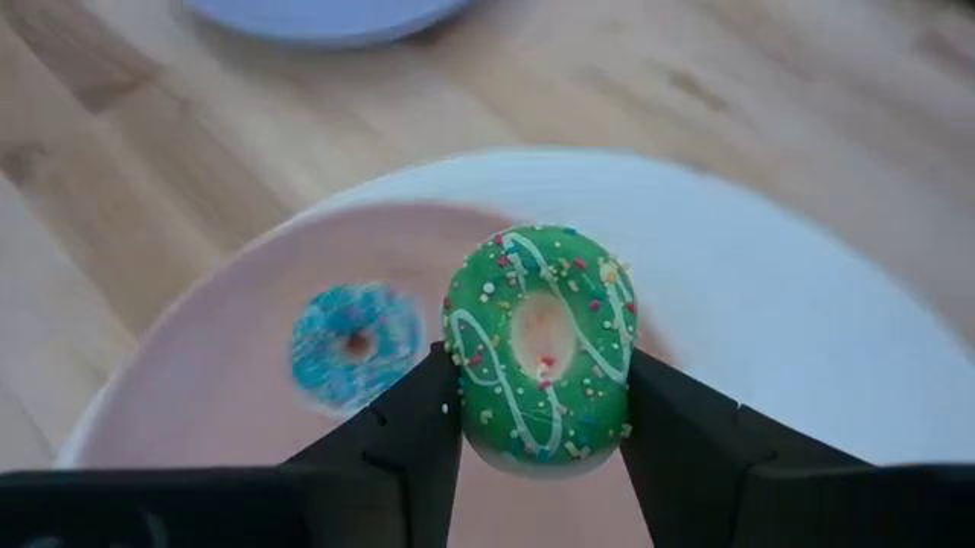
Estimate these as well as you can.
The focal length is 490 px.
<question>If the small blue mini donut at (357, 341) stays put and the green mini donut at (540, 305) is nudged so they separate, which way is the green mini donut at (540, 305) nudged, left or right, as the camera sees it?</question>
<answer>right</answer>
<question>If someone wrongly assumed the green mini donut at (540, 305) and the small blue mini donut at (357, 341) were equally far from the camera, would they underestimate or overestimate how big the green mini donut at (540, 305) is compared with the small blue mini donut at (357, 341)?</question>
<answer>overestimate</answer>
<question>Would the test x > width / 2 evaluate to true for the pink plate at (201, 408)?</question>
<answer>no</answer>
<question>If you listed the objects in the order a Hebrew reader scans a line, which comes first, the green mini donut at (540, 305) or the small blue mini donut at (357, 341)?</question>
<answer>the green mini donut</answer>
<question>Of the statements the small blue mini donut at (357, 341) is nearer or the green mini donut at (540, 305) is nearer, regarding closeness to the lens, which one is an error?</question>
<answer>the small blue mini donut is nearer</answer>
